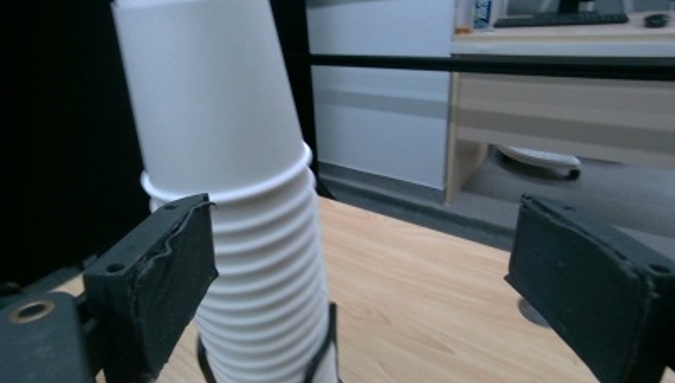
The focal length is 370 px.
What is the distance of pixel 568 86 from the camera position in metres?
1.229

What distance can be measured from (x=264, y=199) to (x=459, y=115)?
4.724 feet

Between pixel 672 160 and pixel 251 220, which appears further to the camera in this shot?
pixel 672 160

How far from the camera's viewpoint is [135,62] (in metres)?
0.143

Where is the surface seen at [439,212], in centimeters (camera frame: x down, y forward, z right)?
(9.0, 157.2, 43.4)

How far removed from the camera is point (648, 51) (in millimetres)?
1021

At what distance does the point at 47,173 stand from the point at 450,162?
1444 millimetres

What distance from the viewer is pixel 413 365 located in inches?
14.31

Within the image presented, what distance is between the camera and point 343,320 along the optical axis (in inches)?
16.51

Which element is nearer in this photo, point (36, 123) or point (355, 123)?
point (36, 123)

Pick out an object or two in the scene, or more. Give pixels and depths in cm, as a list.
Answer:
- cups (227,155): 15.1 cm

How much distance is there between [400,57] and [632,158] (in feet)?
2.758

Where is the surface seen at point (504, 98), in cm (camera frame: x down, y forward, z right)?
(-34.3, 134.8, 61.5)

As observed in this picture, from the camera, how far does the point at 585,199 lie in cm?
156.3

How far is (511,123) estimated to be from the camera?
1.374 metres

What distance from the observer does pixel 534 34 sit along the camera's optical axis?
120.5 centimetres

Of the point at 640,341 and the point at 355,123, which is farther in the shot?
the point at 355,123

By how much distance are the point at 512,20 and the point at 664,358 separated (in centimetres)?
165.9
